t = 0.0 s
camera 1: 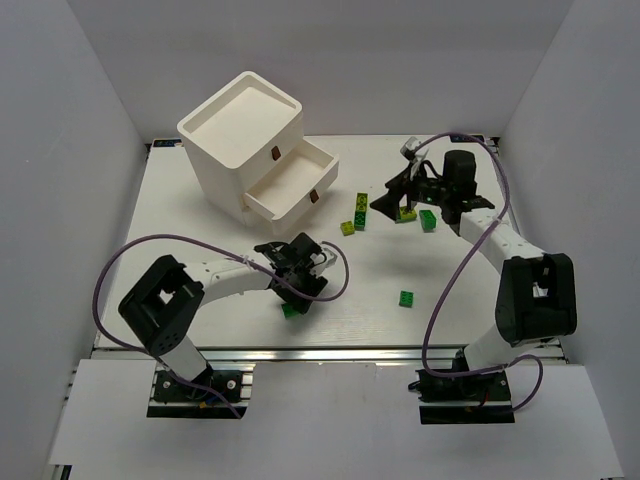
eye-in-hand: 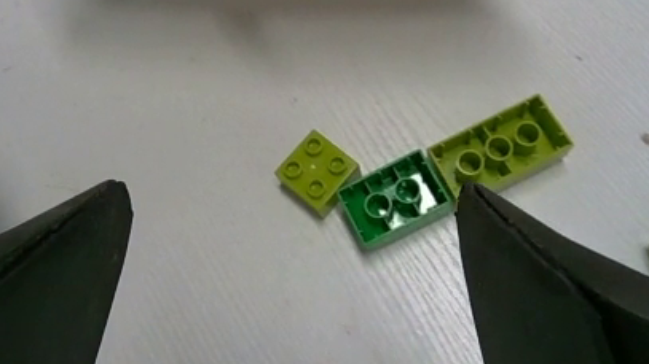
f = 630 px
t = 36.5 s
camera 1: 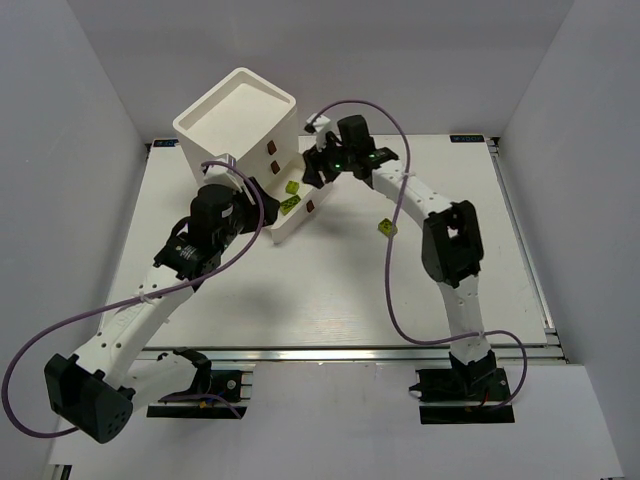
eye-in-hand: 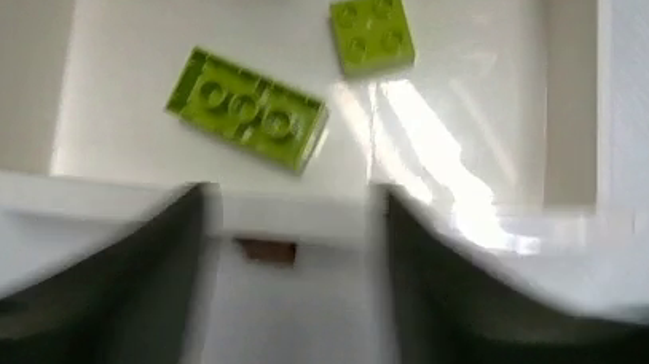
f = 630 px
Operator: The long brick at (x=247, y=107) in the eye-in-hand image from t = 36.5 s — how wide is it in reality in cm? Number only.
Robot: 3.4
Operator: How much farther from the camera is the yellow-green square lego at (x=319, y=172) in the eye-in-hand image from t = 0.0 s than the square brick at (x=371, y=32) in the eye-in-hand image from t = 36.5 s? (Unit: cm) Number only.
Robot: 4.3
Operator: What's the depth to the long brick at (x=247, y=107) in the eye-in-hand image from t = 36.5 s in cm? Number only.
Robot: 27.8
